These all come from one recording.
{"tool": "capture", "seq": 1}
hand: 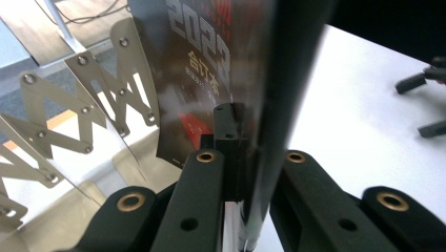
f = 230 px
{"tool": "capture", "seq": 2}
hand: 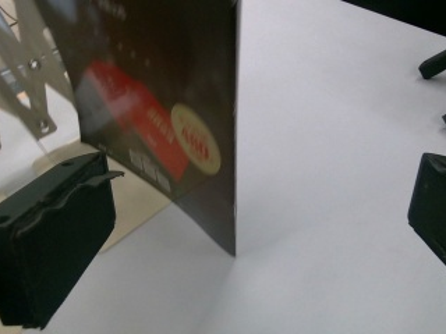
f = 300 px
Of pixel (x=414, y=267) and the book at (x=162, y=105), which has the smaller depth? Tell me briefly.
Should be the book at (x=162, y=105).

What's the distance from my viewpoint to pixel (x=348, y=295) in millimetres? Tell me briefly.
Roughly 228 mm.

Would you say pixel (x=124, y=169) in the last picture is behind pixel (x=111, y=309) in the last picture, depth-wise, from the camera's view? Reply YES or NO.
YES

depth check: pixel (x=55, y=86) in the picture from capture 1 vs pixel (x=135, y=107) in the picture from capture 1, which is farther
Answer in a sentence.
That's pixel (x=135, y=107) in the picture from capture 1.

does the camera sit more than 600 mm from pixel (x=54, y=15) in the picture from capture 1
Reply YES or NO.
YES

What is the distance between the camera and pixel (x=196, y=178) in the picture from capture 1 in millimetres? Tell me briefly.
Looks like 67 mm.

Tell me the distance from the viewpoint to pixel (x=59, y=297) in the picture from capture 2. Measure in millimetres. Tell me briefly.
Maybe 70 mm.

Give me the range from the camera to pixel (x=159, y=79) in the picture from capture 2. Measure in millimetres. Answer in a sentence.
It's 160 mm away.

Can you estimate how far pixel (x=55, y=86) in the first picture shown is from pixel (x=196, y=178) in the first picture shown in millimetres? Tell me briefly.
Somewhere around 210 mm.

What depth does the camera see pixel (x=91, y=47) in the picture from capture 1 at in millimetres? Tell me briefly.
1597 mm from the camera.

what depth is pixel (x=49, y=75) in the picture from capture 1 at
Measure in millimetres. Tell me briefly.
Roughly 1402 mm from the viewpoint.

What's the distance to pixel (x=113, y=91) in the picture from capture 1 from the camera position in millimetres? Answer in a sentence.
It's about 256 mm away.

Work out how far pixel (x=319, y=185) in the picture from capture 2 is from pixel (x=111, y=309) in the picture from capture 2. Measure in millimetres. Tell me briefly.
~207 mm

